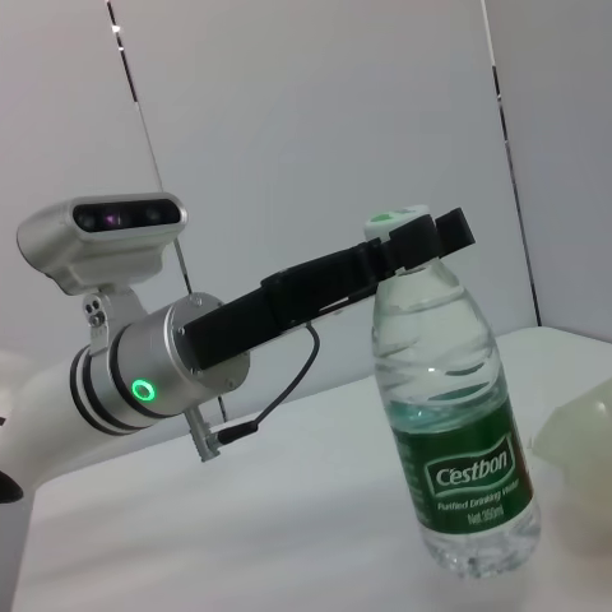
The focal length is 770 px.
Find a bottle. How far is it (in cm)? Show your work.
Location: (437, 362)
Edge pixels: (409, 269), (496, 573)
Apparent span = sqrt((496 - 409)^2 + (573 - 269)^2) = 316 px
Real span: about 15.2 cm
Depth = focal length * real span / apparent span = 770 * 15.2 / 316 = 37.0 cm
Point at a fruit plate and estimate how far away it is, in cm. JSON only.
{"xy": [599, 439], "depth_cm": 52.9}
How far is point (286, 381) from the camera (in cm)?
87.1
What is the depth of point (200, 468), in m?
0.727
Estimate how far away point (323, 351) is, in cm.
88.0
